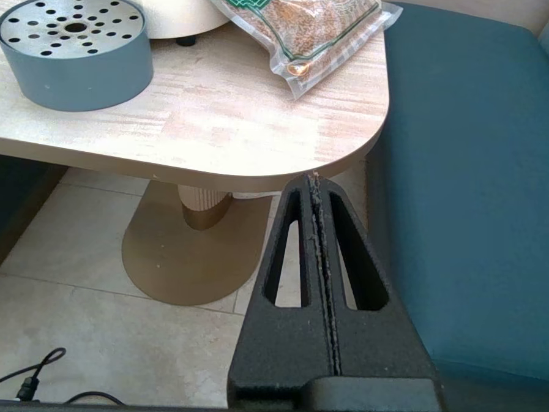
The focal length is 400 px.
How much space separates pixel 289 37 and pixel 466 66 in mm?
863

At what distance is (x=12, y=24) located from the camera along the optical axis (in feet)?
1.088

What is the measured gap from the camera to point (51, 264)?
1.064 m

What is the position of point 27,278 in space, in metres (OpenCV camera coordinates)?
(-0.653, 0.191, 1.032)

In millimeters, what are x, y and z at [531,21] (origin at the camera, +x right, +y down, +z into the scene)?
(874, -629, 1324)

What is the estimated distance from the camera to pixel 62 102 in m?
0.327

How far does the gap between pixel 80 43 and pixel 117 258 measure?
34.23 inches

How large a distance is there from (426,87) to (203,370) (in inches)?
34.36

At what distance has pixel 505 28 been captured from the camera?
1213 mm

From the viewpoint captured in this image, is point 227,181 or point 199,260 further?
point 199,260

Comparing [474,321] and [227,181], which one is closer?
[227,181]

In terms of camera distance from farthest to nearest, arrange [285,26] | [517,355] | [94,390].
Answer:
[94,390]
[517,355]
[285,26]

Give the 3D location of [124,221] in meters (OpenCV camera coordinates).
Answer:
(-0.449, 0.046, 1.174)

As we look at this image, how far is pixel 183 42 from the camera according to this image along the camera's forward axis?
0.423 m

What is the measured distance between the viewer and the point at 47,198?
117.8 cm

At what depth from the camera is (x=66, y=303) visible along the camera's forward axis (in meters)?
1.002

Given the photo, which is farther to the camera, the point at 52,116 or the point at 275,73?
the point at 275,73

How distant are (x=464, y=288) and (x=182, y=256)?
2.582ft

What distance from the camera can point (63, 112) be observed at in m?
0.337

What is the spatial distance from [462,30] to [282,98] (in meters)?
1.075

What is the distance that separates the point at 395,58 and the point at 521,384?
816mm

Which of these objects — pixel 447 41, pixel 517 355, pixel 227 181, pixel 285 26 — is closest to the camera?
pixel 227 181

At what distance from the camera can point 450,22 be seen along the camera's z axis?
3.973ft
